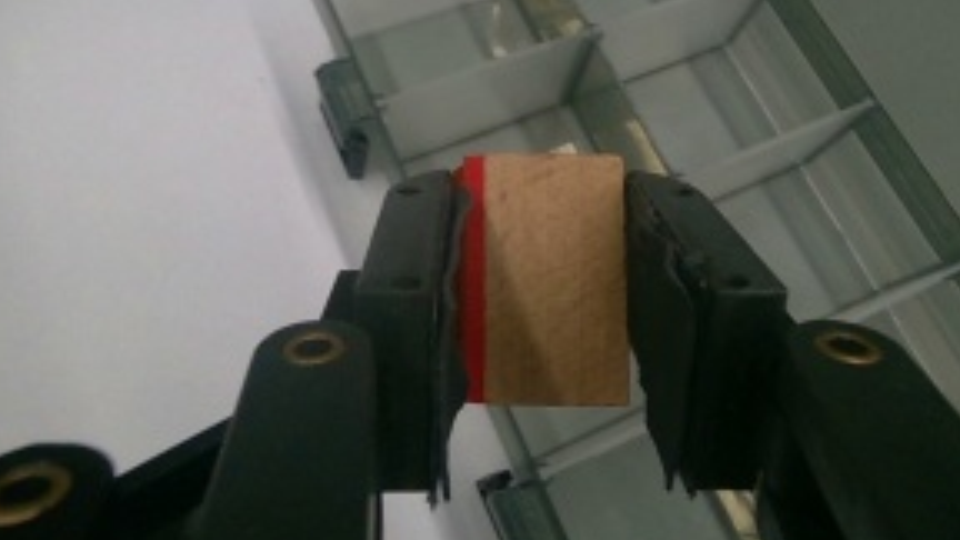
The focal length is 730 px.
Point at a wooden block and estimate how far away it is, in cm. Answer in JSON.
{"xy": [541, 255], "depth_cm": 8.8}
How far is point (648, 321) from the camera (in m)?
0.082
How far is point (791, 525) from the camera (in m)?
0.063
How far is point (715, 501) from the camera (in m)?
0.195
